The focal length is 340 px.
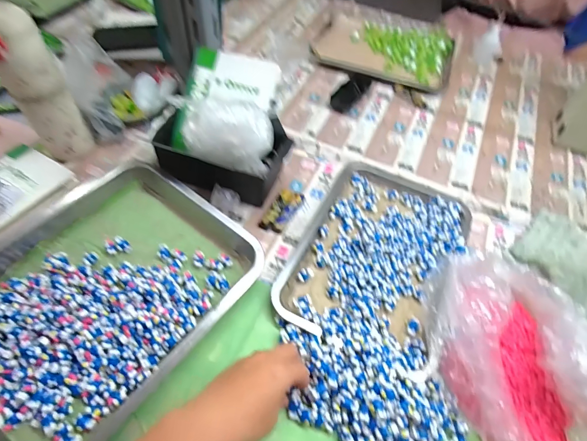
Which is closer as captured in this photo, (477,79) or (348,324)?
(348,324)

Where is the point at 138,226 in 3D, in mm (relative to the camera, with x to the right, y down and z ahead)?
(-226, 9, 474)

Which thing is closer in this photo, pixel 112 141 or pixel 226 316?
pixel 226 316

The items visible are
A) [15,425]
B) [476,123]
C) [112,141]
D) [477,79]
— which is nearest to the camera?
[15,425]

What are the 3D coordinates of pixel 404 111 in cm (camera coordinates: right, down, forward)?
(22.5, -22.1, 72.1)

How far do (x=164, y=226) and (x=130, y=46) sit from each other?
0.491 metres

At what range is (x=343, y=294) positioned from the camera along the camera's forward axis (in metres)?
0.440

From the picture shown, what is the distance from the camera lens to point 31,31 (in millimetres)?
409

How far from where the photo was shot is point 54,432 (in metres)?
0.306

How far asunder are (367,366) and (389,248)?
0.174m

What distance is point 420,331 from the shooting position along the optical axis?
0.419 meters

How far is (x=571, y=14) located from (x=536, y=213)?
73.1cm

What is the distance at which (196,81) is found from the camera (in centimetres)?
54.2

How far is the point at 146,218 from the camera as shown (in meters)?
0.485

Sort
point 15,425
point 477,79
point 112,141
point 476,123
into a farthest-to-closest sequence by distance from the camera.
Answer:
point 477,79 > point 476,123 > point 112,141 > point 15,425

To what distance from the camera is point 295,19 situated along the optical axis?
3.040 feet

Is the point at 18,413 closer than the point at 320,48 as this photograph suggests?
Yes

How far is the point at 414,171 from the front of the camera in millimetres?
621

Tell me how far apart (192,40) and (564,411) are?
696 millimetres

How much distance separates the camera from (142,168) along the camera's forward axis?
1.612 feet

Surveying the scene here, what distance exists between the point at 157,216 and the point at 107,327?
0.585 feet

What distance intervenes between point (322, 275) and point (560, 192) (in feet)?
1.514

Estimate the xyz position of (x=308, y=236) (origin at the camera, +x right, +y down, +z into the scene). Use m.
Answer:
(0.021, 0.024, 0.487)
